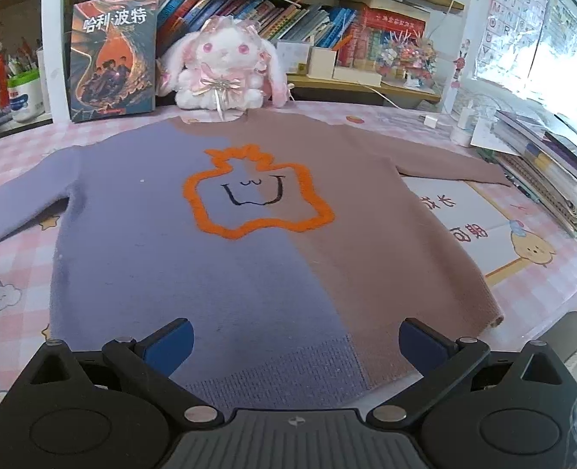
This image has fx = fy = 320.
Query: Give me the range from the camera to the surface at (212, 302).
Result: around 21.3 cm
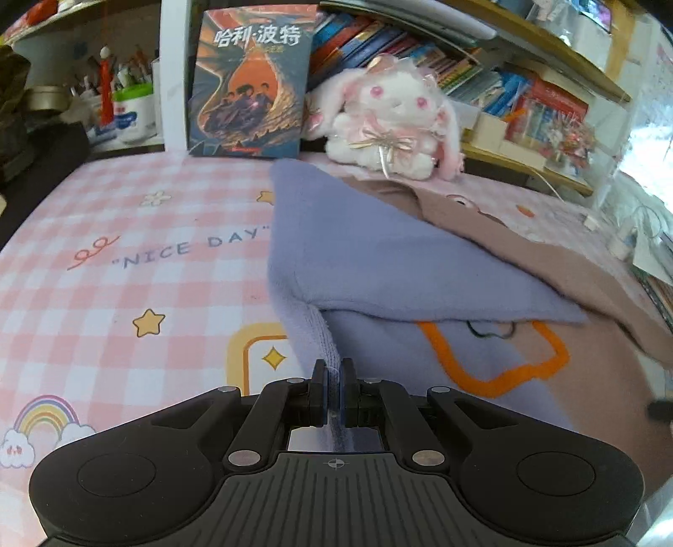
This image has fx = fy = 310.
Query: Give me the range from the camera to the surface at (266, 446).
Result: around 6.3 cm
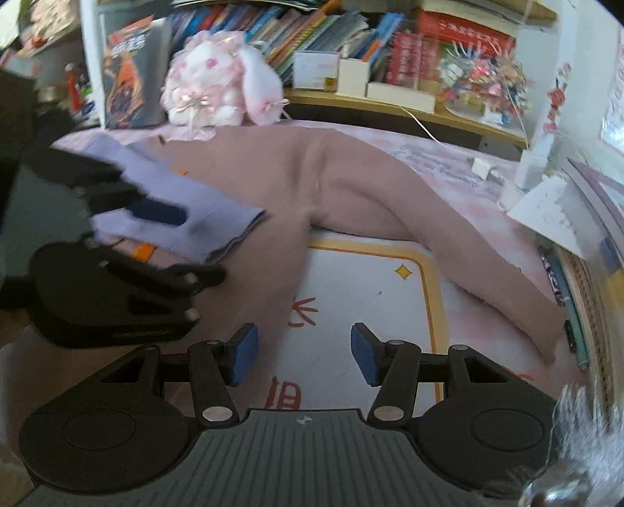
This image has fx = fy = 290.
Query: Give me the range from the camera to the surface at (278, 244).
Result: around 23.2 cm
